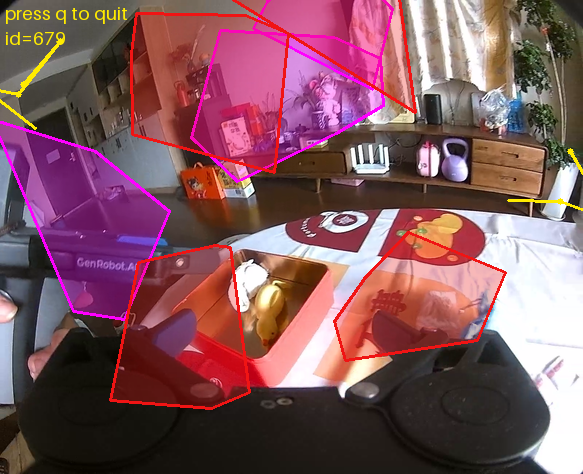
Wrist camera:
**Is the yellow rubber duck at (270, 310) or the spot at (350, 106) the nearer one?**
The yellow rubber duck at (270, 310).

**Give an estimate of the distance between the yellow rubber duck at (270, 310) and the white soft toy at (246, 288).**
Approx. 0.07 meters.

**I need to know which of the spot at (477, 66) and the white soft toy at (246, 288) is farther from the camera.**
The spot at (477, 66).

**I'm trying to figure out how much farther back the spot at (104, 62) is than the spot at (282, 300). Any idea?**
Approx. 2.07 meters.

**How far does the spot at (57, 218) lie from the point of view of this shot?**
Approx. 2.93 meters.

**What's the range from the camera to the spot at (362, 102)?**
Approx. 1.68 meters.

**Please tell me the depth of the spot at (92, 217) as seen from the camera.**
Approx. 3.31 meters.

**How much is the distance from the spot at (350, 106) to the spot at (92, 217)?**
Approx. 3.76 meters.

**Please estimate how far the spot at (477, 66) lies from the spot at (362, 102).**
Approx. 0.89 meters.

